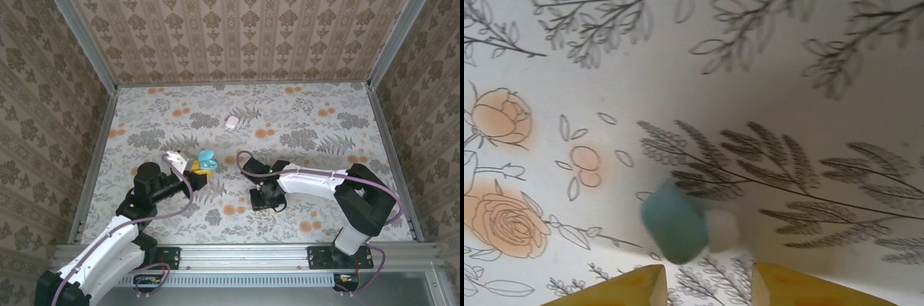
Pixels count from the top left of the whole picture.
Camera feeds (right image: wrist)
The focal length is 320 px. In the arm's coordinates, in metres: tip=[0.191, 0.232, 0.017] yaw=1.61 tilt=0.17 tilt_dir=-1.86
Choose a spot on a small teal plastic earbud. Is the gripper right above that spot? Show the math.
Small teal plastic earbud: pixel (675, 225)
Where the gripper would land: (712, 260)
Error right in the picture ≈ -0.010 m
Error up in the picture ≈ 0.015 m
Picture right, in the arm's axes = (cos(yaw), sin(yaw)) = (cos(1.61), sin(1.61)) = (-0.039, 0.999)
Picture up, in the arm's axes = (-sin(yaw), cos(yaw)) = (-0.999, -0.039)
Move = error right * picture right + error up * picture up = -0.010 * (-0.039, 0.999) + 0.015 * (-0.999, -0.039) = (-0.015, -0.011) m
New position = tip + move = (0.191, 0.232) + (-0.015, -0.011) = (0.176, 0.221) m
Distance to move = sqrt((-0.015)^2 + (-0.011)^2) = 0.019 m
Lined up (within 0.02 m)? 0.019 < 0.02, so yes
